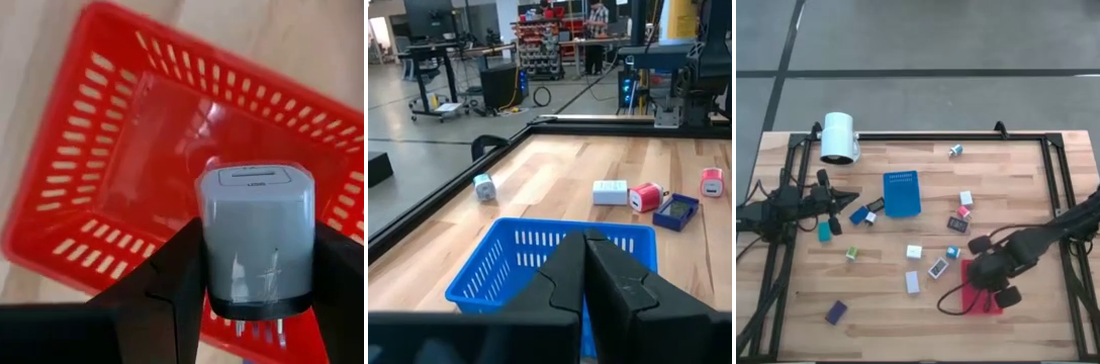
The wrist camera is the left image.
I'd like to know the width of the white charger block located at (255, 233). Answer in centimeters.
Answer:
Roughly 2.9 cm.
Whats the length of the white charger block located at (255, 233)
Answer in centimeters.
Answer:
Roughly 4.4 cm.
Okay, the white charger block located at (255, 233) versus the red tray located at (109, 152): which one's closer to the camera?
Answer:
The white charger block.
